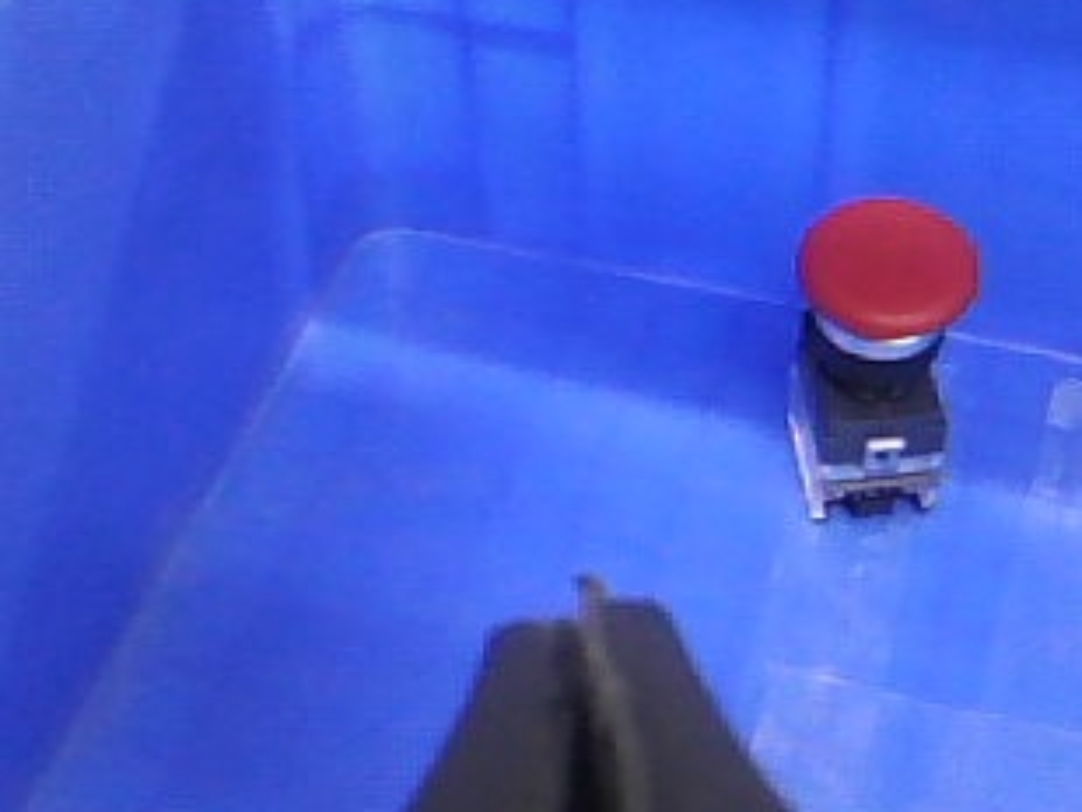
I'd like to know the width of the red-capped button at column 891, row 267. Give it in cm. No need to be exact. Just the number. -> 4
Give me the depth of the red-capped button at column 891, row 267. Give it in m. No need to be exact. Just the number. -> 0.35
